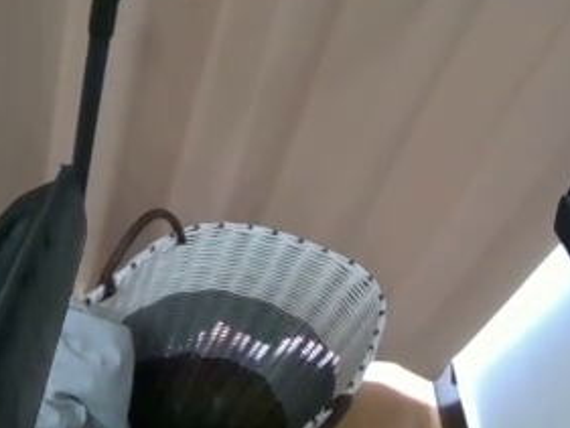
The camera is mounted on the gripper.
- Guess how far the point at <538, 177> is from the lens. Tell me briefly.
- 43.3 inches, roughly.
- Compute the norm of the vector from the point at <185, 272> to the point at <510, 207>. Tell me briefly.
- Around 22.7 inches, point to point.
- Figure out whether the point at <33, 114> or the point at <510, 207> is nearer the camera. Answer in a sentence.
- Pretty sure it's the point at <33, 114>.
